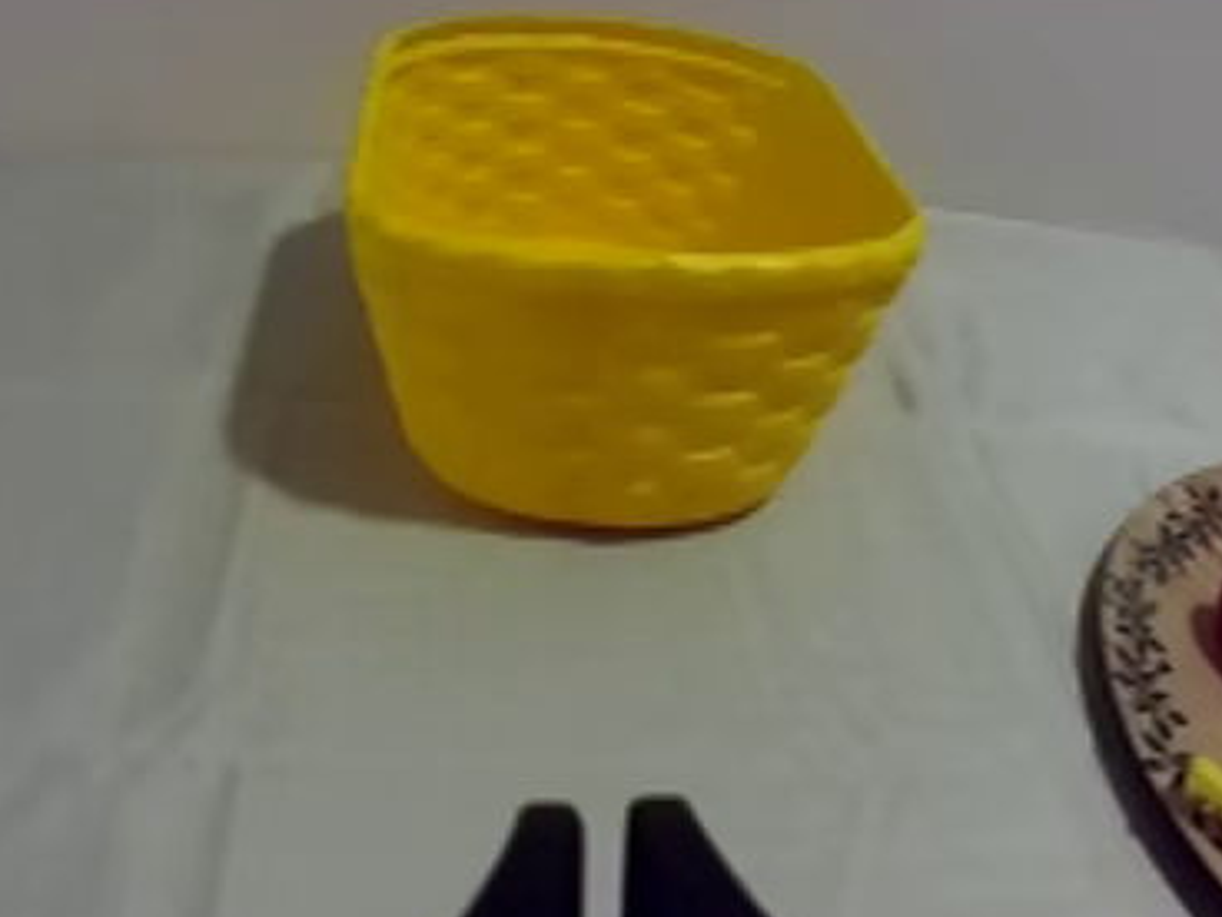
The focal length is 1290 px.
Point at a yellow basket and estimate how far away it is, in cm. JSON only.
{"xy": [635, 217], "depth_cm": 58.3}
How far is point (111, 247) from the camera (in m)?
0.571
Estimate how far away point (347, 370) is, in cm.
50.6
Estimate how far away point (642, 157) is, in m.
0.565
